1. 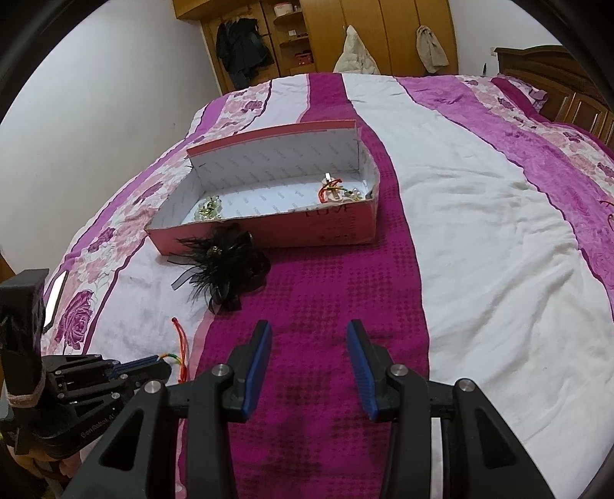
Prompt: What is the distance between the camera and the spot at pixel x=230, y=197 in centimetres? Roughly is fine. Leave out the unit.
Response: 34

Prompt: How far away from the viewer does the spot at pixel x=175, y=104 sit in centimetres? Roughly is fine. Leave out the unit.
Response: 171

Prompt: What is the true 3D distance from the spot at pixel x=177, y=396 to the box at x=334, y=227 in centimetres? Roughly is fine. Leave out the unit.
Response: 19

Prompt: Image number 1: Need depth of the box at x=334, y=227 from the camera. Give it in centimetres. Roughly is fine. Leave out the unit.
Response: 22

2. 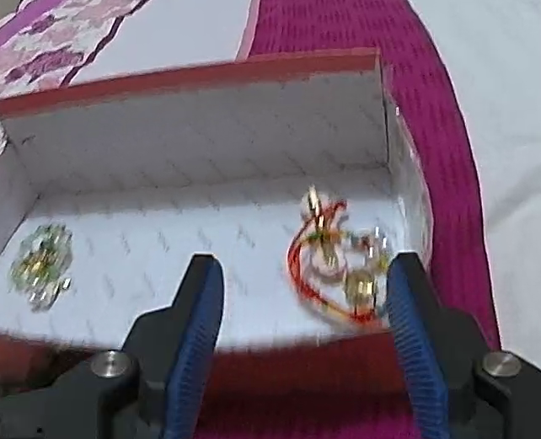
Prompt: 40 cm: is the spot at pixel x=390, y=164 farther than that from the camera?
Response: No

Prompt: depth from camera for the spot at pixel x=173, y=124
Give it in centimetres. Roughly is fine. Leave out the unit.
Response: 32

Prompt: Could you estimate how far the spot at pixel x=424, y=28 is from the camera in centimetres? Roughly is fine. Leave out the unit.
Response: 46

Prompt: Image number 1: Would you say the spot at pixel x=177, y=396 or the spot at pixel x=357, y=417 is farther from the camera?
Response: spot at pixel x=357, y=417

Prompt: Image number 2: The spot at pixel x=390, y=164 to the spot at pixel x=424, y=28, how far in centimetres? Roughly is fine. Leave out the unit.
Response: 23

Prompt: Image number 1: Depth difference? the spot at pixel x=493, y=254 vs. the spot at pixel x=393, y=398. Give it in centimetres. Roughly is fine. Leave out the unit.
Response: 11

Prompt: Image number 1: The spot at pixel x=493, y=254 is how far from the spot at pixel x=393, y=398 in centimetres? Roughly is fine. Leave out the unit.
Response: 20

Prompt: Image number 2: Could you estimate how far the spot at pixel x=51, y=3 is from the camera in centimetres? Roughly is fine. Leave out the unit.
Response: 93

